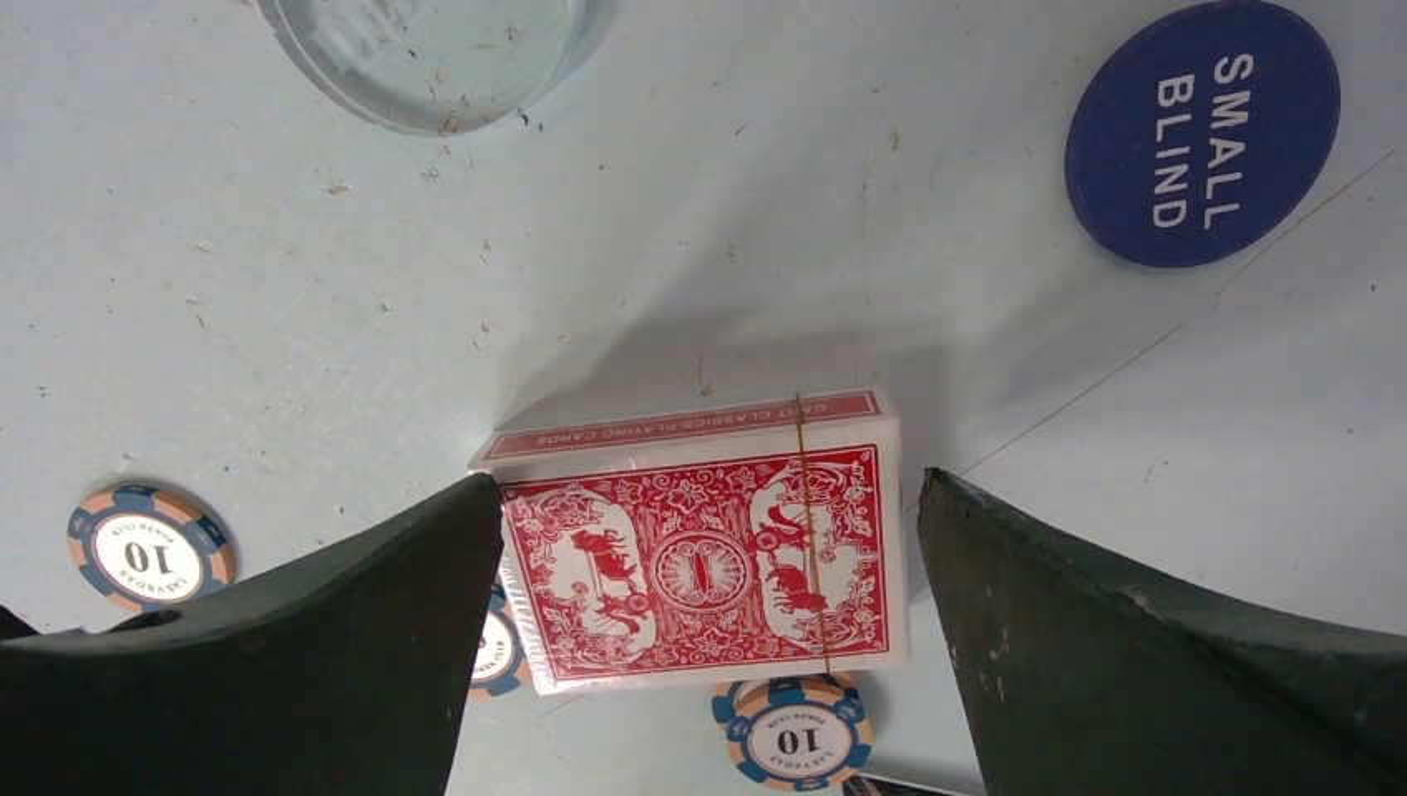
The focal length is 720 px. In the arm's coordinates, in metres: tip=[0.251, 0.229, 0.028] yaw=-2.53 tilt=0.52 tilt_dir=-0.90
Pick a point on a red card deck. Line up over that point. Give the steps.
Red card deck: pixel (705, 538)
Spot straight below the gripper: (706, 482)
Offset right in the image ≈ -0.001 m
Offset up in the image ≈ -0.013 m
Image right, in the arm's axes = (cos(yaw), sin(yaw)) = (cos(-2.53), sin(-2.53)) = (-0.819, -0.574)
Image up, in the arm's axes = (-sin(yaw), cos(yaw)) = (0.574, -0.819)
Move = offset right · image right + offset up · image up = -0.001 · (-0.819, -0.574) + (-0.013) · (0.574, -0.819) = (-0.007, 0.011) m
New position = tip + move = (0.251, 0.229) + (-0.007, 0.011) = (0.244, 0.240) m
Length of the move = √((-0.007)² + 0.011²) = 0.013 m
Lined up before moving (within 0.02 m)? 0.013 < 0.02, so yes
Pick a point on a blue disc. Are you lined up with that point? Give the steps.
Blue disc: pixel (1203, 128)
Spot straight below the gripper: (706, 482)
Offset right in the image ≈ 0.093 m
Offset up in the image ≈ 0.069 m
Image right, in the arm's axes = (cos(yaw), sin(yaw)) = (cos(-2.53), sin(-2.53)) = (-0.819, -0.574)
Image up, in the arm's axes = (-sin(yaw), cos(yaw)) = (0.574, -0.819)
Move = offset right · image right + offset up · image up = 0.093 · (-0.819, -0.574) + 0.069 · (0.574, -0.819) = (-0.037, -0.110) m
New position = tip + move = (0.251, 0.229) + (-0.037, -0.110) = (0.214, 0.119) m
Length of the move = √((-0.037)² + (-0.110)²) = 0.116 m
Lined up (within 0.02 m)? 0.116 ≥ 0.02, so no
